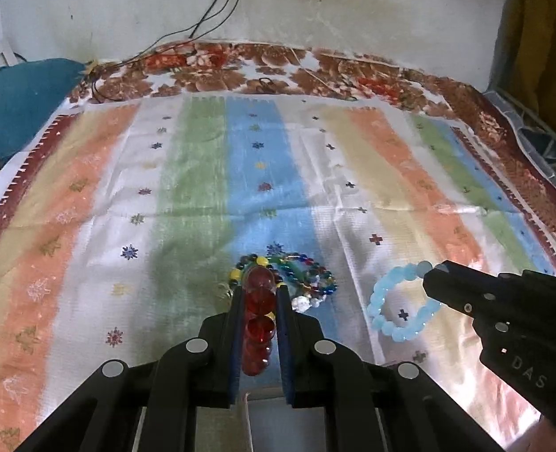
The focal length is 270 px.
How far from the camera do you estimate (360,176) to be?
1.529ft

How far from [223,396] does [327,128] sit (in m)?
0.586

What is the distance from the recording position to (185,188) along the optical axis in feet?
1.306

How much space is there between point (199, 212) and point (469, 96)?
1.156m

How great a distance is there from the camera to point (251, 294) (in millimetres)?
119

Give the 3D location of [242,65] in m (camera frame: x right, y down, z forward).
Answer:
(-0.106, -0.507, 0.747)

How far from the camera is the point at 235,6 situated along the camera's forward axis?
26.39 inches

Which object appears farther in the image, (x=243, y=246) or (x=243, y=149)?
(x=243, y=149)

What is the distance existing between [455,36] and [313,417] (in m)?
1.345

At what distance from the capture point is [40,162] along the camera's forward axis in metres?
0.404

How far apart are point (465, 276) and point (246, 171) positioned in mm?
371

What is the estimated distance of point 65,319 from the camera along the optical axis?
228 millimetres

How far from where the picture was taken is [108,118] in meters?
0.524

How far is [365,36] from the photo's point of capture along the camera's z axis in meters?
0.791

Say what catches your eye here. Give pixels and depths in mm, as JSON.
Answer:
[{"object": "shiny rectangular metal tray", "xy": [281, 446], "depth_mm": 190}]

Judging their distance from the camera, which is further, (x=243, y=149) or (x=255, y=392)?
(x=243, y=149)

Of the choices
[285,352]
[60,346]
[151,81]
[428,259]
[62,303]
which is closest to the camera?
[285,352]

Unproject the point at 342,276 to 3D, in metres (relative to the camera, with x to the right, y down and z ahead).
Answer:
(0.080, 0.063, 0.328)
